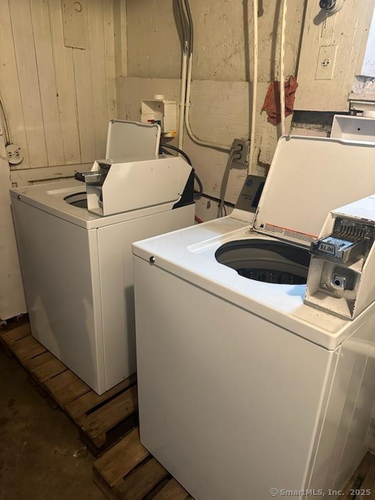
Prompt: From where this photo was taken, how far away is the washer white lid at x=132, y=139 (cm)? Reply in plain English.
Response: The camera is separated from the washer white lid at x=132, y=139 by 289.3 cm.

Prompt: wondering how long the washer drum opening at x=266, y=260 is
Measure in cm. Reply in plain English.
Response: Lengthwise, the washer drum opening at x=266, y=260 comes in at around 42.0 cm.

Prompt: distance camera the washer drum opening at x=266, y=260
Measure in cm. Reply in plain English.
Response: The washer drum opening at x=266, y=260 appears at a camera distance of 223.9 cm.

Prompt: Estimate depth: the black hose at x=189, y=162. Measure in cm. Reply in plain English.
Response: The distance from the camera to the black hose at x=189, y=162 is 295.4 cm.

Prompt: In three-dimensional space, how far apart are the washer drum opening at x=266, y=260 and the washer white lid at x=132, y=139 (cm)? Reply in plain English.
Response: The distance from the washer drum opening at x=266, y=260 to the washer white lid at x=132, y=139 is 117.0 cm.

